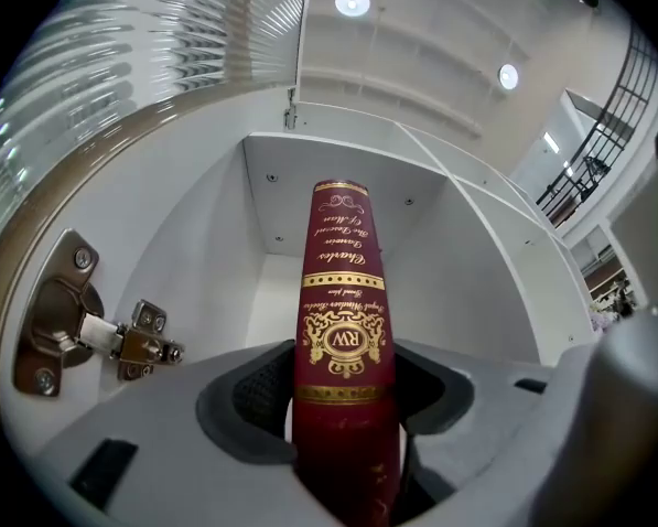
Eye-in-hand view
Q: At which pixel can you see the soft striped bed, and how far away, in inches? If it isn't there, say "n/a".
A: n/a
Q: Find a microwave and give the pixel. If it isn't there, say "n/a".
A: n/a
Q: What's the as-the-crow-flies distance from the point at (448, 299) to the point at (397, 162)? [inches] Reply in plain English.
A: About 6.9 inches, straight-line.
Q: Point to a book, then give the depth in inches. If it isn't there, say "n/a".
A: (342, 313), 3.4 inches
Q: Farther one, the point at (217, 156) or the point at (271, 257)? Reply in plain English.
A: the point at (271, 257)
